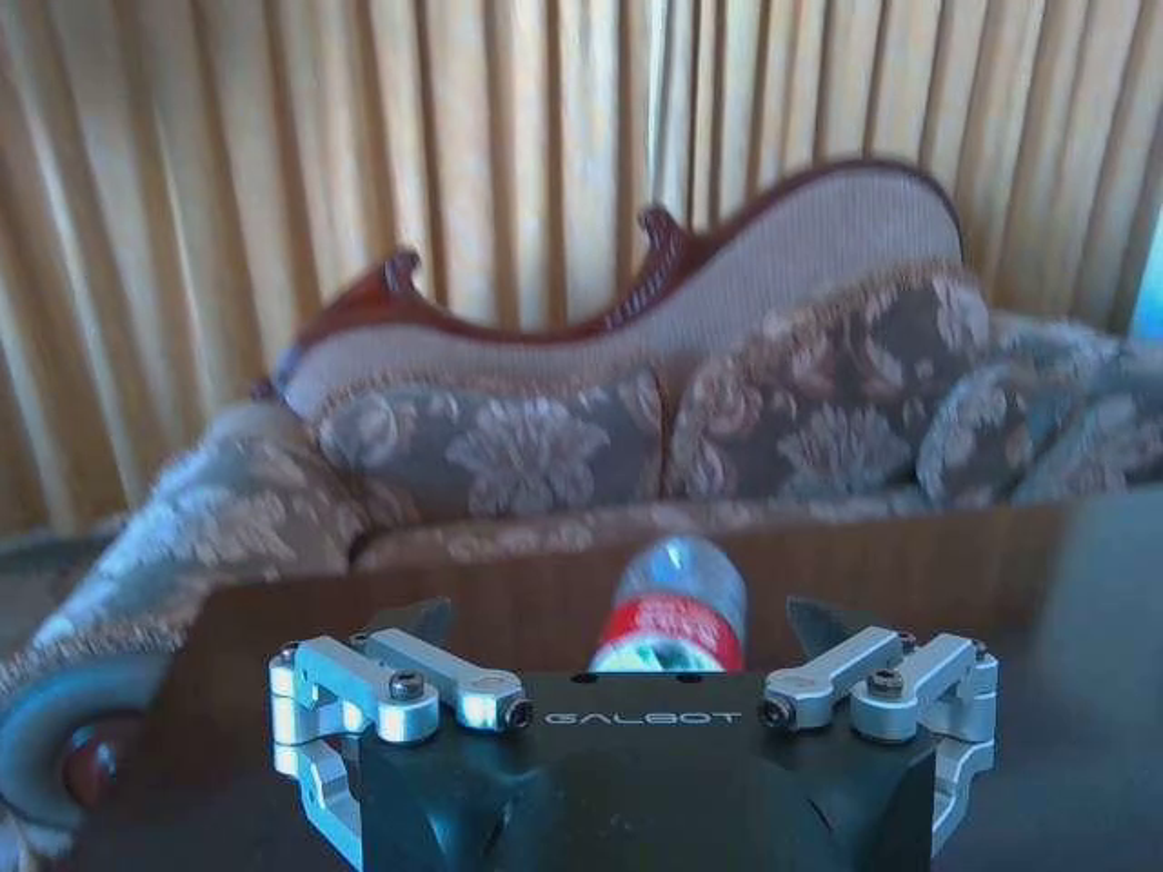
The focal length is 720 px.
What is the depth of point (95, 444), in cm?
202.1
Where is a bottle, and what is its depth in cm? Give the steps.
Location: (680, 600)
Opposite edges: (615, 604), (745, 604)
Size in the image = 745 - 615 = 130 px
Physical size ≈ 6.5 cm
Distance from the camera = focal length * physical size / size in the image = 720 * 6.5 / 130 = 36.0 cm
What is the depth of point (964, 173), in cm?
233.1
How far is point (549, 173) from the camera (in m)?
2.04
